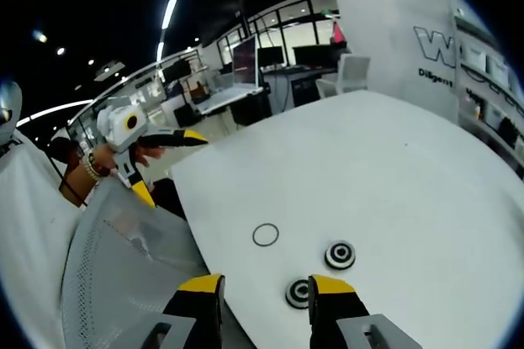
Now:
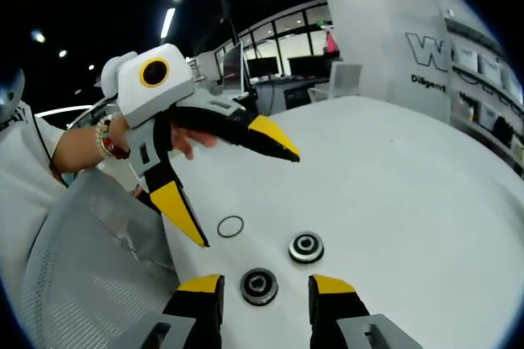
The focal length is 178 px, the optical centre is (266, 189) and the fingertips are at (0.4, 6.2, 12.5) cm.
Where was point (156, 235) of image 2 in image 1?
[185, 243]
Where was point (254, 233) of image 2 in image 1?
[290, 241]
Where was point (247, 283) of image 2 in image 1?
[293, 290]
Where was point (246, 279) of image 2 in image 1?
[292, 287]
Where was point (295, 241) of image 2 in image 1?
[332, 250]
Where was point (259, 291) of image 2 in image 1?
[304, 297]
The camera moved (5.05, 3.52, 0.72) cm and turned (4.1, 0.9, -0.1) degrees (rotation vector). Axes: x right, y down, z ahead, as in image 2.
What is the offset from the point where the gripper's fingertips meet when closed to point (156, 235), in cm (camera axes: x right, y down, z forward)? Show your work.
In image 1: (185, 243)
Lens distortion: too large to triangulate
Depth ≈ 28.0 cm
Right of the camera ≈ -20.7 cm
Down from the camera ≈ 8.7 cm
From the fingertips = (right, down, depth) − fingertips = (-20.7, 8.7, 28.0) − (0.4, 6.2, 12.5) = (-21.1, 2.5, 15.5) cm
Between the fingers? no
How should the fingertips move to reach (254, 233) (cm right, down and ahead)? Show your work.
In image 1: (290, 241)
Lens distortion: small
Corrected for the turn = (290, 241) rotated by (-4.1, -0.9, 0.1) degrees = (288, 255)
Parallax in x = 288 − 254 = 34 px
Pixels from centre = 288 − 266 = 22 px
Depth = (focal length × move right − pixels from centre × move ahead) ÷ parallax = (178 × 5.05 − 22 × 0.72) ÷ 34 = (898.9 − 15.84) ÷ 34 = 883.06 ÷ 34 = 26.0 cm
Right of the camera = (x − centre x) × depth ÷ focal length = (254 − 266) × 26.0 ÷ 178 = -1.8 cm
Down from the camera = (y − centre y) × depth ÷ focal length = (233 − 189) × 26.0 ÷ 178 = 6.4 cm
From the fingertips = (right, down, depth) − fingertips = (-1.8, 6.4, 26.0) − (0.4, 6.2, 12.5) = (-2.2, 0.2, 13.5) cm
Between the fingers? no
